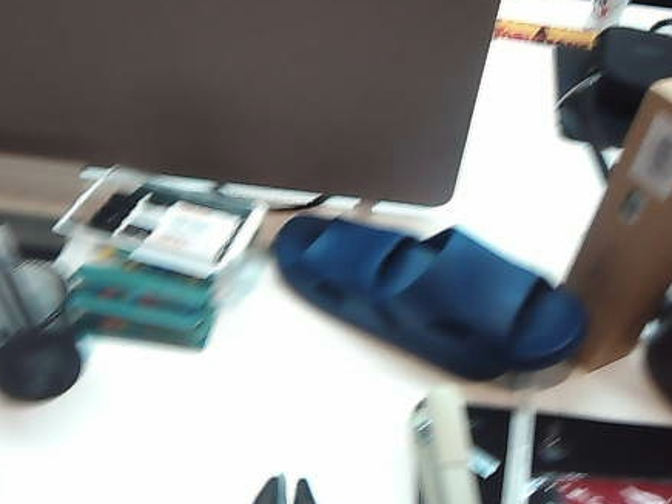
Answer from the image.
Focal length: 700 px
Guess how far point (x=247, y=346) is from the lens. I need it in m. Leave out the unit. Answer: 0.688
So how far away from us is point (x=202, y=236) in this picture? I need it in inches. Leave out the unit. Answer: 27.2
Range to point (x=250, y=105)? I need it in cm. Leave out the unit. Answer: 73.6
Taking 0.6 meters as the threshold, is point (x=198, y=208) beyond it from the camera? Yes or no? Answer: Yes.
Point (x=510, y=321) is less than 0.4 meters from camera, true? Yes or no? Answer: No.
